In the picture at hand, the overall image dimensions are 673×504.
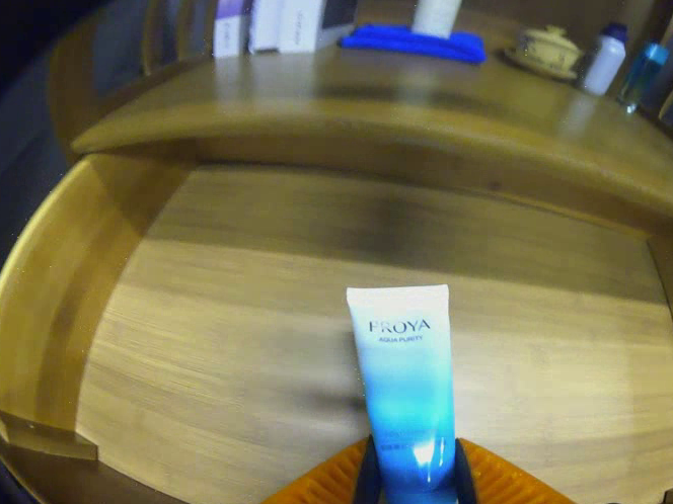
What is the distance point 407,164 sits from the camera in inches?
10.19

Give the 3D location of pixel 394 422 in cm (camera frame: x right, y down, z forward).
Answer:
(1.8, 7.0, 10.3)

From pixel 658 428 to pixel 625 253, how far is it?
18.1cm

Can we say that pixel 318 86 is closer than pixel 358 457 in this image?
No

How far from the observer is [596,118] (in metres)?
0.187

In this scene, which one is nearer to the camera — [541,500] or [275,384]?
[541,500]

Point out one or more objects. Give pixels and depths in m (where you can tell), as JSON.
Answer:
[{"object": "glossy white-to-blue plastic tube", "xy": [407, 394], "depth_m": 0.105}, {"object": "folded blue cloth", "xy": [417, 40]}, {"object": "smooth wooden countertop", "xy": [367, 119], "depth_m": 0.145}, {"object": "open wooden drawer", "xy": [214, 353], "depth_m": 0.189}]

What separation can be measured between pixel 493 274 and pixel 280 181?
191 millimetres

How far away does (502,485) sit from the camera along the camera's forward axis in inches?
2.73

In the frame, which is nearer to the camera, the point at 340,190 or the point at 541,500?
the point at 541,500

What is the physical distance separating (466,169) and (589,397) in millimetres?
216

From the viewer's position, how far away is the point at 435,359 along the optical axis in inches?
4.22

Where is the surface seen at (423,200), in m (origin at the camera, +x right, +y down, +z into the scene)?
(0.066, -0.048, 0.255)

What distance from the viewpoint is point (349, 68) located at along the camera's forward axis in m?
0.210

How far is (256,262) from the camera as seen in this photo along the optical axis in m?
0.228

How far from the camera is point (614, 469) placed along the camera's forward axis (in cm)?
10.8

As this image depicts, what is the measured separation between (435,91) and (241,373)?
22.6cm

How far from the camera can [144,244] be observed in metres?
0.250
